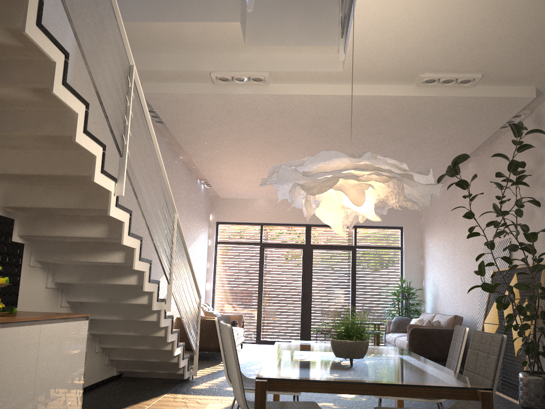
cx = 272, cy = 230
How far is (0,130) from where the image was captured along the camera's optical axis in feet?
9.42

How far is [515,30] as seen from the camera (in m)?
4.27

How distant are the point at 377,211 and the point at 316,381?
1.66m

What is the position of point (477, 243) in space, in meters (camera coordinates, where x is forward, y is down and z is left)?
(7.73, 0.22, -3.37)

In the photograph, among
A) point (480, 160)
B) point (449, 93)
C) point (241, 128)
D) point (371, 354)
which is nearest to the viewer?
point (371, 354)

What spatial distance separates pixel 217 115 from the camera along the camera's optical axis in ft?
20.4

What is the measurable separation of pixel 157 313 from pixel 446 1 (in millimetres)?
3852

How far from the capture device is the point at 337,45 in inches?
198

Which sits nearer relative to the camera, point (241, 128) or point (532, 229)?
point (532, 229)

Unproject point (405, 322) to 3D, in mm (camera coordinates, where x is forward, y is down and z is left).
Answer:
(9408, 1836, -2651)

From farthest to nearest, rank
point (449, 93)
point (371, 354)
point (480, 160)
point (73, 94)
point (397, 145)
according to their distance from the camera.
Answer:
point (480, 160)
point (397, 145)
point (449, 93)
point (371, 354)
point (73, 94)

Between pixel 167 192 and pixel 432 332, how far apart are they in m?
5.18

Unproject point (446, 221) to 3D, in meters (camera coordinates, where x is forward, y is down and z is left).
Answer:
(9.41, -0.18, -3.48)

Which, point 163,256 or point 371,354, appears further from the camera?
point 163,256

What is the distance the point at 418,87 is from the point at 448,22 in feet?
4.06

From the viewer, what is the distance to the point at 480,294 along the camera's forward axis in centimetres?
734

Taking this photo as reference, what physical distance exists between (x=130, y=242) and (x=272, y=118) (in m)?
3.17

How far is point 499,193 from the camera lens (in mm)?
6933

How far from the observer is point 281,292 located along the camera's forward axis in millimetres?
11393

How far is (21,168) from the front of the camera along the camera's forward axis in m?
3.14

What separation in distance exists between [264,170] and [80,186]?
556 centimetres

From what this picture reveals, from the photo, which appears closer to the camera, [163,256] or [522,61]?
[163,256]

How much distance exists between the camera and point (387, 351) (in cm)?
334
